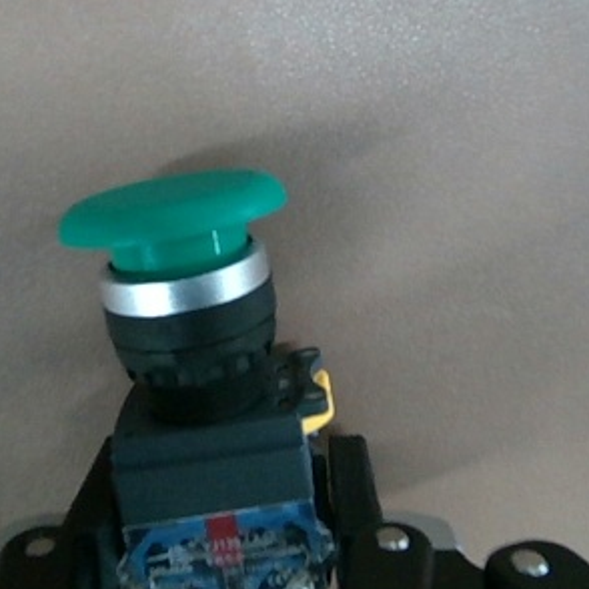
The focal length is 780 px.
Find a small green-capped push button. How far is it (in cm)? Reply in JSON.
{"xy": [167, 229], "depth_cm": 12.3}
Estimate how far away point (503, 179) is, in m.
0.158
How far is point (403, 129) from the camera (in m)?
0.156
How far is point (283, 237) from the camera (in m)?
0.158
